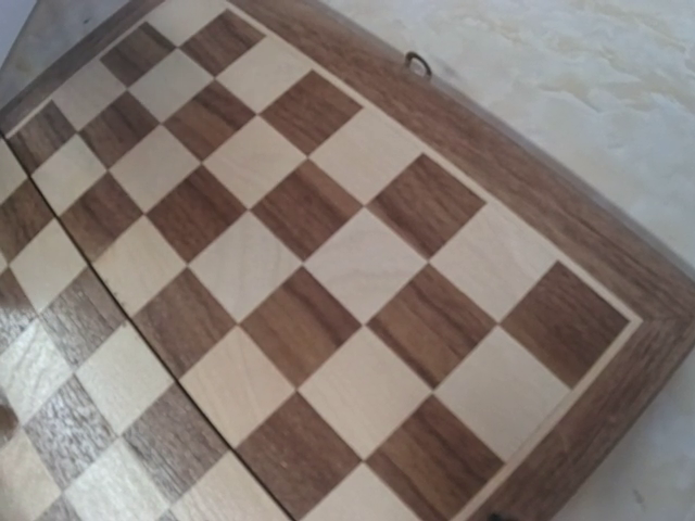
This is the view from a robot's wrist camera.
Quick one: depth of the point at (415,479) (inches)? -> 6.2 inches
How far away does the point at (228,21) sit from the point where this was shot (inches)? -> 9.4 inches
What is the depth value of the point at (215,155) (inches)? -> 8.3 inches
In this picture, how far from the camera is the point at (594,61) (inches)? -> 9.0 inches
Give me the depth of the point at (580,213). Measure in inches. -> 7.1 inches
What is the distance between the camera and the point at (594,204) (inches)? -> 7.1 inches
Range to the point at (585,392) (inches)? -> 6.2 inches
